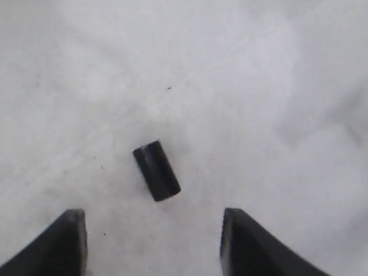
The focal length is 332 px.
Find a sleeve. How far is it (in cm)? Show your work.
Pixel: (157, 171)
Edges: (145, 145), (169, 198)
Apparent size = sqrt((169 - 145)^2 + (198 - 145)^2) = 58 px
True size ≈ 3.9 cm
Distance = focal length * true size / apparent size = 332 * 3.9 / 58 = 22.3 cm
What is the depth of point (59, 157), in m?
0.20
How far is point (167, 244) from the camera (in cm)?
21.8
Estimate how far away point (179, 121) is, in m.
0.24
